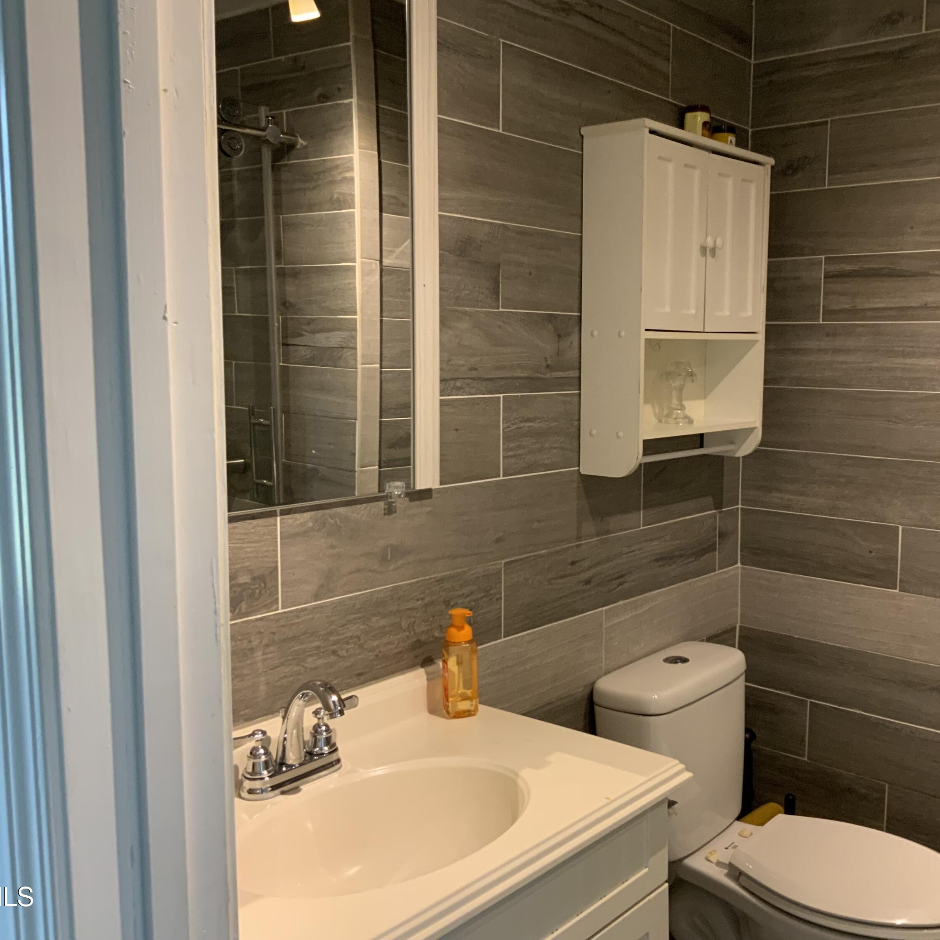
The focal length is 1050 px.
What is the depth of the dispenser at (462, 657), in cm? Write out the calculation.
Endpoints: (457, 608), (460, 718)
Real size: about 18.5 cm
Size in the image = sqrt((460 - 457)^2 + (718 - 608)^2) = 110 px
Distance from the camera = focal length * real size / size in the image = 1050 * 18.5 / 110 = 176.6 cm
